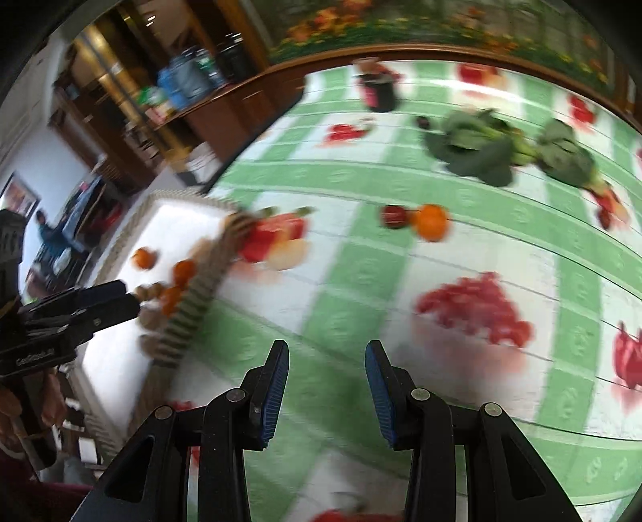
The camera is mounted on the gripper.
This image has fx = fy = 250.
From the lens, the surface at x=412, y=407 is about 2.8 in away.
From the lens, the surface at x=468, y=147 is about 7.7 in away.
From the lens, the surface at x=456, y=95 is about 10.8 in away.
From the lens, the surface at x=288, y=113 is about 15.6 in away.
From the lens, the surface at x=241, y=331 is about 8.2 in away.
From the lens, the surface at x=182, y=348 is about 8.4 in away.
